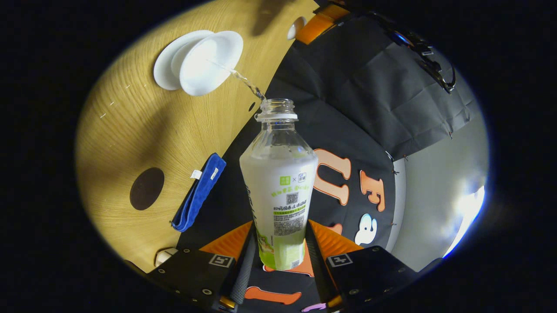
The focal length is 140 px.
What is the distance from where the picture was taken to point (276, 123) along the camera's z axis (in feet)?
0.292

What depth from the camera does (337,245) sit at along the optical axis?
7.8cm

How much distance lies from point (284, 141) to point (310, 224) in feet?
0.300

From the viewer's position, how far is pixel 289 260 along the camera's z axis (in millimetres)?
106

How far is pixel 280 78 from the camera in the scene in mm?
592

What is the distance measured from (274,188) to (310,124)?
57.3cm

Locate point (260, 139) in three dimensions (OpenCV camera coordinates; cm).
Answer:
(-1.2, -1.6, 9.1)

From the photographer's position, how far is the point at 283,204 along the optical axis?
0.285 feet

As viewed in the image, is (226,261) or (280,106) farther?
(280,106)

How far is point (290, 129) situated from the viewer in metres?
0.092

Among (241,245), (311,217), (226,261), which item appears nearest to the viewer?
(226,261)

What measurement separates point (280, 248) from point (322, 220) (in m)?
0.479

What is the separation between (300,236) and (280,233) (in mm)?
24

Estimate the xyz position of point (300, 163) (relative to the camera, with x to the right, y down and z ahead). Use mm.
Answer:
(12, 2, 80)

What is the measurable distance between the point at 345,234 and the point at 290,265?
1.859 feet

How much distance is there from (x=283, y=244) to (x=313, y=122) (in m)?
0.596

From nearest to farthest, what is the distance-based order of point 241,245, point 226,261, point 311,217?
point 226,261
point 241,245
point 311,217

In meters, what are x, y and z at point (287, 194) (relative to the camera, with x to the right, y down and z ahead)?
(0.006, 0.024, 0.084)

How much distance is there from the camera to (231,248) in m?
0.078

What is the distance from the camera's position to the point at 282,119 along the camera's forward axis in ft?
0.287

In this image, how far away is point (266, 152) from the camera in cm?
8.2
